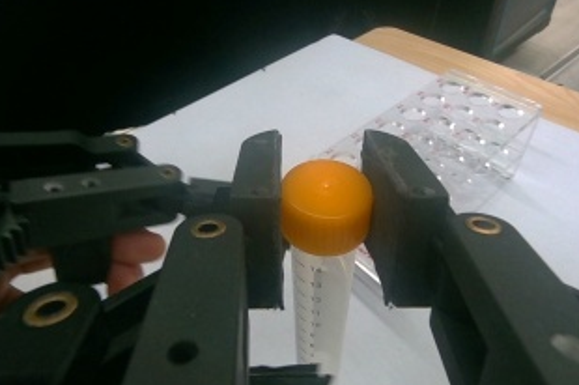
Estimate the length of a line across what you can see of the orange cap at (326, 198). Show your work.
Real size ≈ 2.2 cm
Opposite edges: (326, 161), (326, 255)
Apparent size = 255 − 161 = 94 px
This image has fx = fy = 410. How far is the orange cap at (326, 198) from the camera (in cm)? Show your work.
Distance = focal length × real size ÷ apparent size = 410 × 2.2 ÷ 94 = 9.6 cm
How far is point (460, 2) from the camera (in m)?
1.325
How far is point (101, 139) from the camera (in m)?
0.140
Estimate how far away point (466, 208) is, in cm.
30.9
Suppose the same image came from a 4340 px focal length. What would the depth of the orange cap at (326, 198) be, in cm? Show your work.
Distance = focal length × real size ÷ apparent size = 4340 × 2.2 ÷ 94 = 101.6 cm
